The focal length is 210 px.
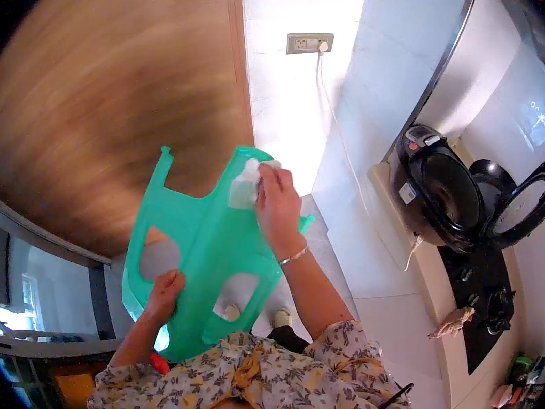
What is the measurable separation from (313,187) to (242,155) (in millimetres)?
1116

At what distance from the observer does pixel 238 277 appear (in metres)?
1.092

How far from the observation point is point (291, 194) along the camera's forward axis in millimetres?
305

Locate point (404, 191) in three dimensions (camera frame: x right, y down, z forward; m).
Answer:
(0.330, -0.036, 0.449)

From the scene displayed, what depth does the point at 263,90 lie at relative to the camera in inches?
25.17

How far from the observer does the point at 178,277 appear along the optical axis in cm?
32.1

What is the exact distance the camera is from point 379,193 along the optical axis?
61.5 centimetres

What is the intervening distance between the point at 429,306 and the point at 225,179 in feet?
2.090

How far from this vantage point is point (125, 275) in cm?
43.2

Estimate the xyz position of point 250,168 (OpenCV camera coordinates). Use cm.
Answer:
(-3.4, -5.4, 31.1)

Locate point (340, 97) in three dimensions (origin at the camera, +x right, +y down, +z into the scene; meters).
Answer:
(0.260, -0.420, 0.710)

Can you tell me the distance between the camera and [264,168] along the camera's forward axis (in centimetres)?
33.3

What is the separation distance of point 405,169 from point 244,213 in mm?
395

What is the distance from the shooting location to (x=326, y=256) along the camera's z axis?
131.4 cm

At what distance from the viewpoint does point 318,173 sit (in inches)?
49.14
